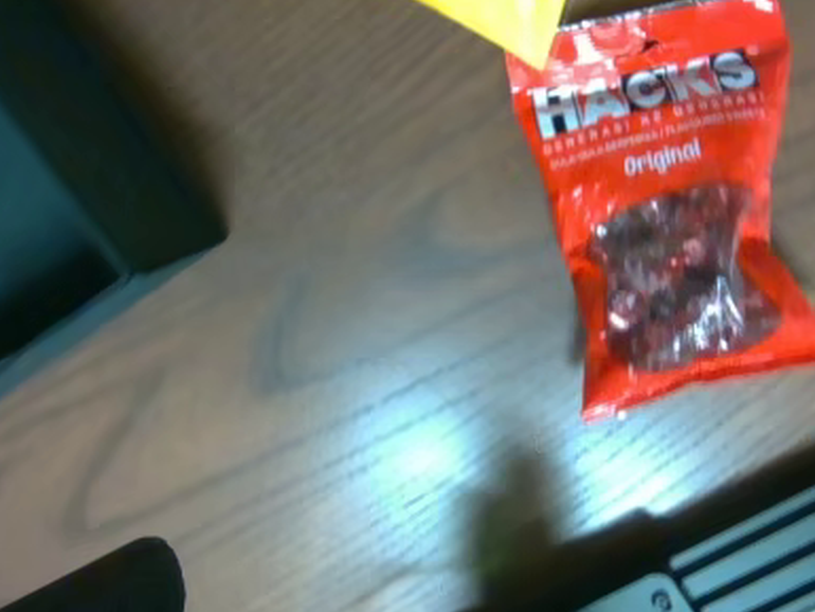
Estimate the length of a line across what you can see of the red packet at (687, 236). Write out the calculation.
Real size ~ 15.1 cm
Endpoints: (637, 10), (719, 378)
Size in the image = sqrt((719 - 637)**2 + (378 - 10)**2) = 377 px
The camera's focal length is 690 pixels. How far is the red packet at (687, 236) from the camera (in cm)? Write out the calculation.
Depth = focal length * real size / size in the image = 690 * 15.1 / 377 = 27.6 cm
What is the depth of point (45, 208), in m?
0.310
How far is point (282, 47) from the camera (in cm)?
29.0
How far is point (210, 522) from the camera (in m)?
0.355
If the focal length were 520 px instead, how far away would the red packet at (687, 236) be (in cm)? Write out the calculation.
Depth = focal length * real size / size in the image = 520 * 15.1 / 377 = 20.8 cm
